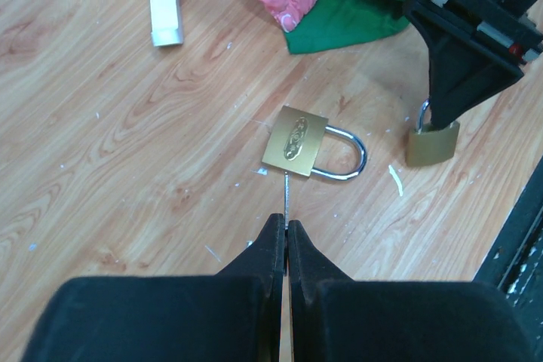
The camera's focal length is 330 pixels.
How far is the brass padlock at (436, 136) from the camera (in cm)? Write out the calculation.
Physical span ≈ 4.6 cm
Edges: (411, 131), (456, 140)
Span in the image = sqrt((456 - 411)^2 + (140 - 131)^2) = 46 px
Depth = focal length * physical span / span in the image = 330 * 4.6 / 46 = 33.0 cm
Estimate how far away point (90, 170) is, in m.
0.332
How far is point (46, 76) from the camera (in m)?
0.363
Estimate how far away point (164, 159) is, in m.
0.336
